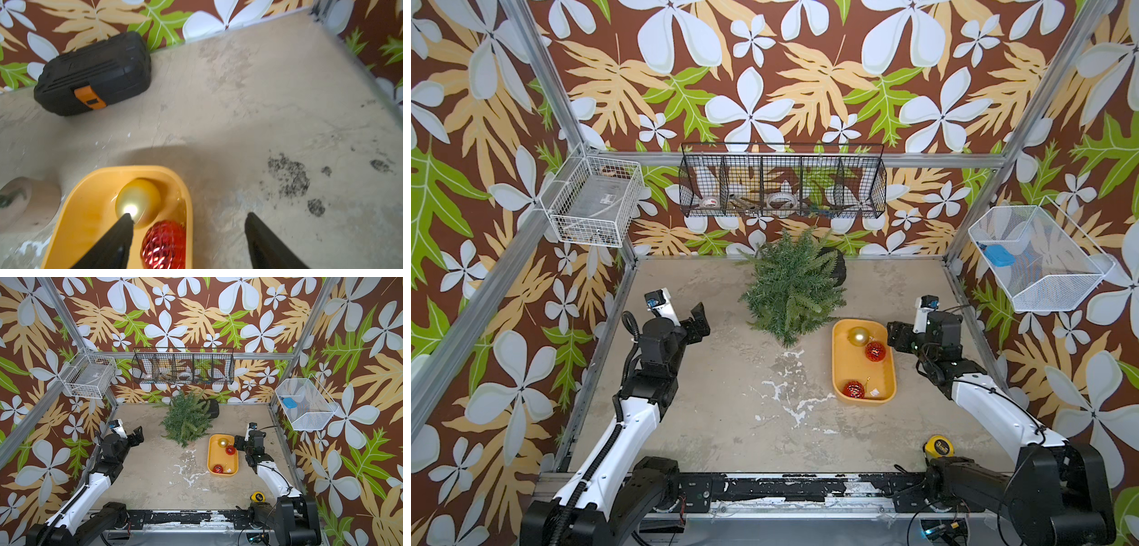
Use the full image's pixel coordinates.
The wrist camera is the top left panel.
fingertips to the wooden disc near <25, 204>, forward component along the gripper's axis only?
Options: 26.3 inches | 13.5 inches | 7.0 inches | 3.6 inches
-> 3.6 inches
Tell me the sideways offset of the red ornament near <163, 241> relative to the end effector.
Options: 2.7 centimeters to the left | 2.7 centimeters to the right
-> 2.7 centimeters to the left
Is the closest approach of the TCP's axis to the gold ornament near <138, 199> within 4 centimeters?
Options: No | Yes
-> No
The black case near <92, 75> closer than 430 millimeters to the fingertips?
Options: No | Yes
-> Yes
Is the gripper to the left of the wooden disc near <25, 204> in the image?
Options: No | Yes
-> No
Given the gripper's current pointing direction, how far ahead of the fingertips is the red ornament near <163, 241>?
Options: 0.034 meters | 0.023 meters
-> 0.034 meters
